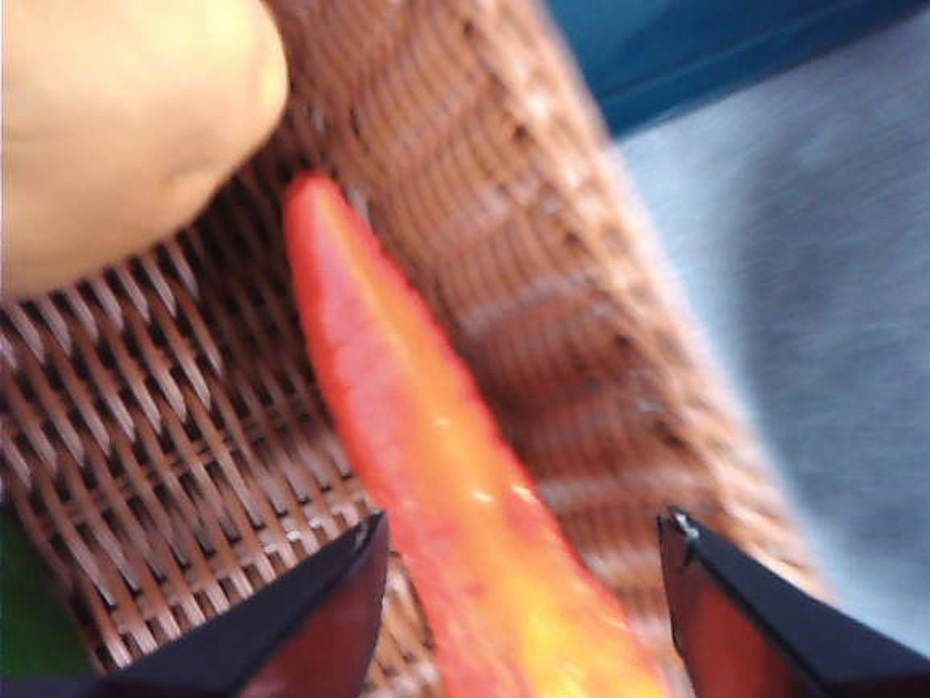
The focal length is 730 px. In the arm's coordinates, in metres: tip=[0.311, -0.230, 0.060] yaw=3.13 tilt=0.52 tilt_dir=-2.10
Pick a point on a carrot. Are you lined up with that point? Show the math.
Carrot: at (552, 684)
Spot straight below the gripper: (506, 526)
Offset right in the image ~ 0.008 m
Offset up in the image ~ -0.029 m
Image right, in the arm's axes = (cos(yaw), sin(yaw)) = (cos(3.13), sin(3.13)) = (-1.000, 0.012)
Image up, in the arm's axes = (-sin(yaw), cos(yaw)) = (-0.012, -1.000)
Move = offset right * image right + offset up * image up = 0.008 * (-1.000, 0.012) + (-0.029) * (-0.012, -1.000) = (-0.008, 0.029) m
Target = tip + move = (0.311, -0.230) + (-0.008, 0.029) = (0.303, -0.201) m
Length of the move = sqrt((-0.008)**2 + 0.029**2) = 0.030 m
Lined up (within 0.02 m)? 0.030 >= 0.02, so no
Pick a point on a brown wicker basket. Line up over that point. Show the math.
Brown wicker basket: at (177, 470)
Spot straight below the gripper: (506, 526)
Offset right in the image ~ -0.066 m
Offset up in the image ~ 0.012 m
Image right, in the arm's axes = (cos(yaw), sin(yaw)) = (cos(3.13), sin(3.13)) = (-1.000, 0.012)
Image up, in the arm's axes = (-sin(yaw), cos(yaw)) = (-0.012, -1.000)
Move = offset right * image right + offset up * image up = -0.066 * (-1.000, 0.012) + 0.012 * (-0.012, -1.000) = (0.066, -0.013) m
Target = tip + move = (0.311, -0.230) + (0.066, -0.013) = (0.377, -0.243) m
Length of the move = sqrt(0.066**2 + (-0.013)**2) = 0.067 m
Lined up before the move (within 0.02 m)? 0.067 >= 0.02, so no
